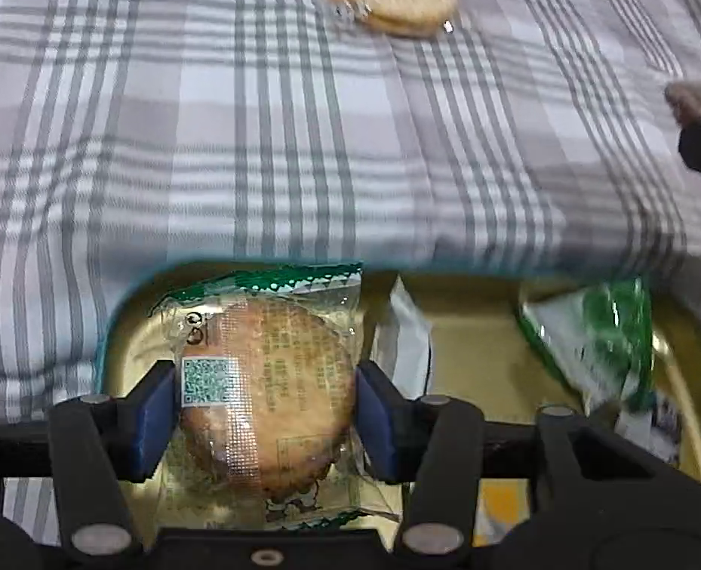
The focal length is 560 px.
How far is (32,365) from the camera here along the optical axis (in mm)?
180

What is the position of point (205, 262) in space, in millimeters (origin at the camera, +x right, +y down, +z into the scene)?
(-53, -8, 200)

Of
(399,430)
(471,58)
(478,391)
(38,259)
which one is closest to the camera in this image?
(399,430)

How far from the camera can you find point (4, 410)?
18.1cm

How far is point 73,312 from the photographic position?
0.19 meters

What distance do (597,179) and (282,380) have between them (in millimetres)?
214

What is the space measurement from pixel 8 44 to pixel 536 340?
29.5cm

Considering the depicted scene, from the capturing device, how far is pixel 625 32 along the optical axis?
0.36m

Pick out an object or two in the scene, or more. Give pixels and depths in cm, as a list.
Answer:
- round biscuit (268, 392): 13.7 cm

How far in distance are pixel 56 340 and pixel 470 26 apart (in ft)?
0.91

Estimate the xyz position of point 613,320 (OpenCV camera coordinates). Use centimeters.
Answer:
(13.1, 1.9, 25.7)

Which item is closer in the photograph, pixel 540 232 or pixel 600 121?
pixel 540 232

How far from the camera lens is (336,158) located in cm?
23.4

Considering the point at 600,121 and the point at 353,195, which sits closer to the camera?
the point at 353,195

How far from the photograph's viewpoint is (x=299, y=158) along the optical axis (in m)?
0.23

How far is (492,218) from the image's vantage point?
0.24 m

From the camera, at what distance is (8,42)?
0.706 feet
